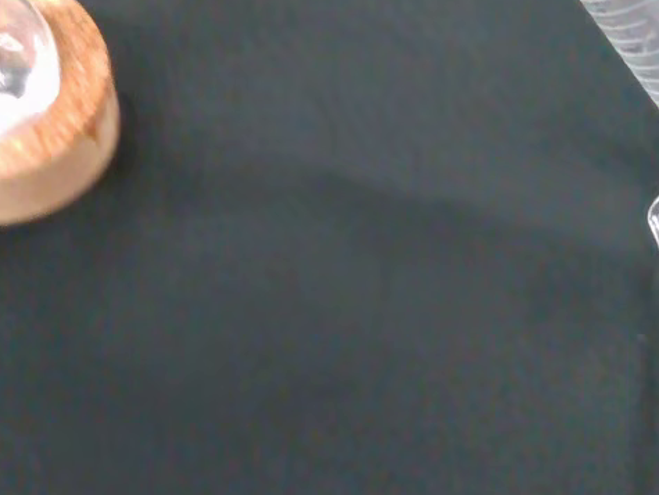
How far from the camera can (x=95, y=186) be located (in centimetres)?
28.8

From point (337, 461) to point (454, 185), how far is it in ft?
0.356

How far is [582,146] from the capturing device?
323 mm

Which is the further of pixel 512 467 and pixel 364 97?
pixel 364 97

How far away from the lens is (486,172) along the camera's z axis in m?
0.312

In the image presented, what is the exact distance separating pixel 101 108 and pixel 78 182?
26 millimetres

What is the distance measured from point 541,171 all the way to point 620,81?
0.189ft

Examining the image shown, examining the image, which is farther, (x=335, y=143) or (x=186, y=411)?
(x=335, y=143)

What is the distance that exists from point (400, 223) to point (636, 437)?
0.340ft

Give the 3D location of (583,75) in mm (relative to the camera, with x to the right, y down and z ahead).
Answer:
(101, -68, 337)

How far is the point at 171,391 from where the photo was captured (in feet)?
0.865

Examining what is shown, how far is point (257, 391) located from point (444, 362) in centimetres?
6.2

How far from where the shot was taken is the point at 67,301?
0.887 ft

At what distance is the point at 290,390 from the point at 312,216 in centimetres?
6.2

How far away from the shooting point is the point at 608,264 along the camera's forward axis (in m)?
0.304

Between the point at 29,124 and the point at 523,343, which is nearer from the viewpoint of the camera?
the point at 29,124

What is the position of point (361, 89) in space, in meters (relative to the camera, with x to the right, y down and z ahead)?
(0.012, -0.060, 0.319)

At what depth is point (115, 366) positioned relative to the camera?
0.867 ft

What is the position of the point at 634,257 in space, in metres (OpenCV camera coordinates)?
(0.109, 0.003, 0.306)

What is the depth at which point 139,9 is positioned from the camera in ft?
1.050

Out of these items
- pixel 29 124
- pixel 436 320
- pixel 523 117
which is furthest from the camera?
pixel 523 117

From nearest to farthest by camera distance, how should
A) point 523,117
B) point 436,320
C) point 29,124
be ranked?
1. point 29,124
2. point 436,320
3. point 523,117

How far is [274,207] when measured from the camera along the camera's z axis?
294 mm
